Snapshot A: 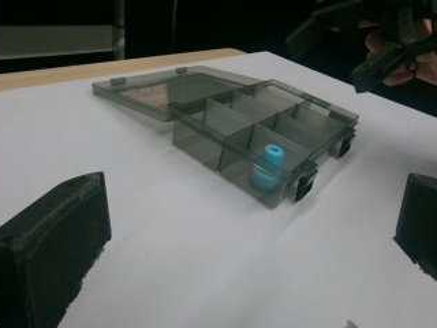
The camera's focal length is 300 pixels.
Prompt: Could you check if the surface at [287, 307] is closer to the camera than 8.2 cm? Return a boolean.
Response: false

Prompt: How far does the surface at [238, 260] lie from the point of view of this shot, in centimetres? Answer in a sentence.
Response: Seen from the camera, the surface at [238, 260] lies at a depth of 20.8 cm.

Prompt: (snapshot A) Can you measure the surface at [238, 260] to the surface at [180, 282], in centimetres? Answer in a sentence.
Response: A straight line from the surface at [238, 260] to the surface at [180, 282] would be 4.4 cm long.

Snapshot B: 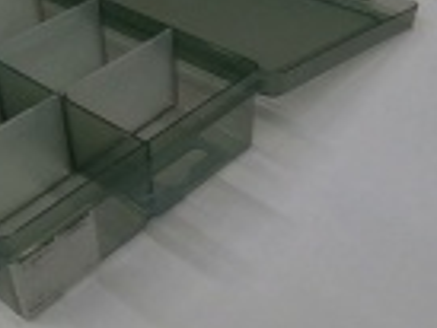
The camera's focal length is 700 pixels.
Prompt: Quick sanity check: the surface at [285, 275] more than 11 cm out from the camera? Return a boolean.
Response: true

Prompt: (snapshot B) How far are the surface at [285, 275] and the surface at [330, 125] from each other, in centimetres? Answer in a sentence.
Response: The distance from the surface at [285, 275] to the surface at [330, 125] is 9.2 cm.

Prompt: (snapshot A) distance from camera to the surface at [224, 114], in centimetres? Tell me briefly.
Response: The depth of the surface at [224, 114] is 31.1 cm.

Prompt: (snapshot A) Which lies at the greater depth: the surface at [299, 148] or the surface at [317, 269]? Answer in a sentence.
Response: As for the surface at [299, 148] and the surface at [317, 269], the farther away is the surface at [299, 148].

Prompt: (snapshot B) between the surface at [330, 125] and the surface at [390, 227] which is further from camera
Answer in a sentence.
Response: Of the surface at [330, 125] and the surface at [390, 227], the more distant from the viewpoint is the surface at [330, 125].

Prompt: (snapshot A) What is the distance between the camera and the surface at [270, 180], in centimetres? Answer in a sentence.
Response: From the look of it, the surface at [270, 180] is 24.8 cm from the camera.

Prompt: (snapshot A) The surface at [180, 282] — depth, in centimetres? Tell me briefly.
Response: The depth of the surface at [180, 282] is 18.7 cm.

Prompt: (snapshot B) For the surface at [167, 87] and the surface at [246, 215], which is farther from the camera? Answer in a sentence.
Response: Comparing how far the surface at [167, 87] and the surface at [246, 215] are from the camera, the farther is the surface at [167, 87].

